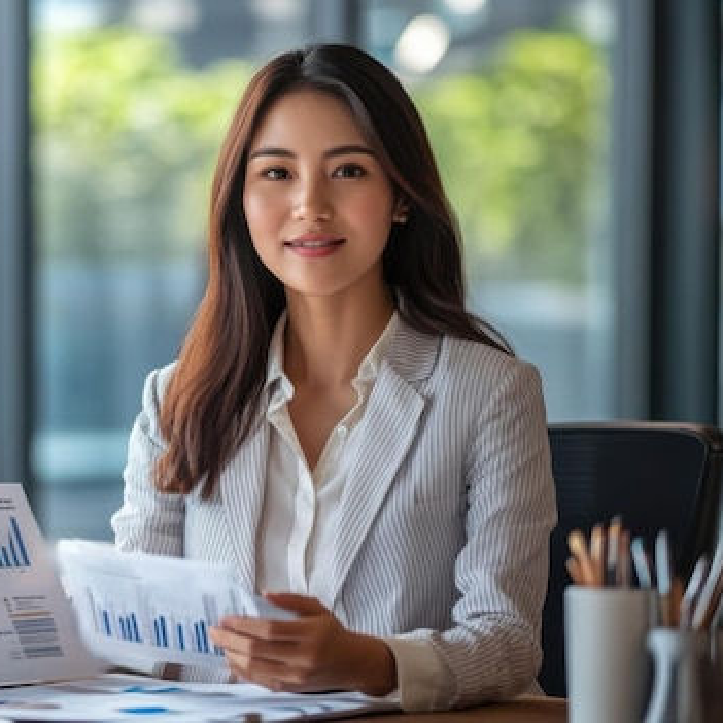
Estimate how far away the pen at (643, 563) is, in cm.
218.4
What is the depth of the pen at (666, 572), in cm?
217.0
